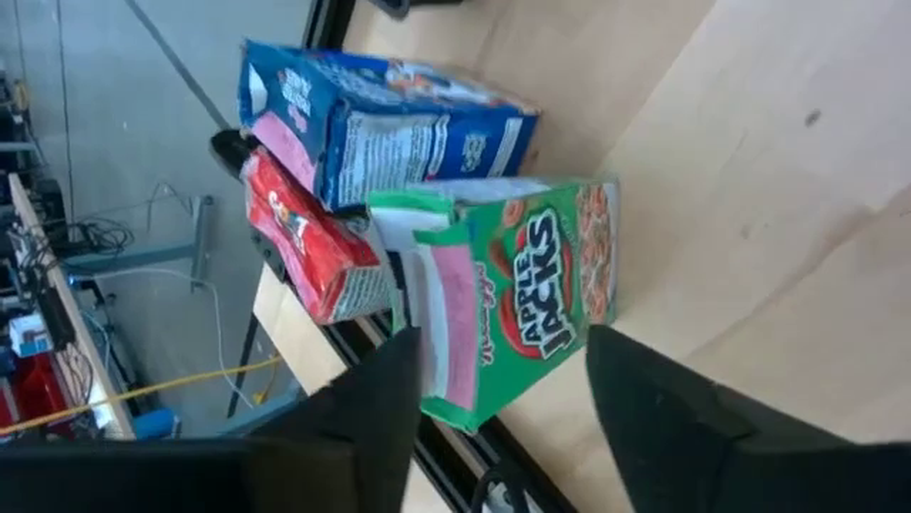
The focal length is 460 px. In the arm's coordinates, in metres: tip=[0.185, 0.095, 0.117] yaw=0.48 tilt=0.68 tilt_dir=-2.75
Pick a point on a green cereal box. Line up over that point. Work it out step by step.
Green cereal box: pixel (520, 218)
Spot straight below the gripper: (668, 236)
Offset right in the image: about -0.018 m
Offset up in the image: about 0.022 m
Image right, in the arm's axes = (cos(yaw), sin(yaw)) = (cos(0.48), sin(0.48)) = (0.887, 0.462)
Image up, in the arm's axes = (-sin(yaw), cos(yaw)) = (-0.462, 0.887)
Move = offset right * image right + offset up * image up = -0.018 * (0.887, 0.462) + 0.022 * (-0.462, 0.887) = (-0.026, 0.011) m
Goal = tip + move = (0.185, 0.095) + (-0.026, 0.011) = (0.159, 0.106) m
Distance to move = sqrt((-0.026)^2 + 0.011^2) = 0.028 m
Lined up to begin with (within 0.02 m)? 0.028 >= 0.02, so no
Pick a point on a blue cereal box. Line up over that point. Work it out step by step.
Blue cereal box: pixel (372, 123)
Spot straight below the gripper: (668, 236)
Offset right in the image: about -0.082 m
Offset up in the image: about 0.050 m
Image right, in the arm's axes = (cos(yaw), sin(yaw)) = (cos(0.48), sin(0.48)) = (0.887, 0.462)
Image up, in the arm's axes = (-sin(yaw), cos(yaw)) = (-0.462, 0.887)
Move = offset right * image right + offset up * image up = -0.082 * (0.887, 0.462) + 0.050 * (-0.462, 0.887) = (-0.096, 0.006) m
Goal = tip + move = (0.185, 0.095) + (-0.096, 0.006) = (0.089, 0.101) m
Distance to move = sqrt((-0.096)^2 + 0.006^2) = 0.096 m
Lined up to begin with (within 0.02 m)? 0.096 >= 0.02, so no
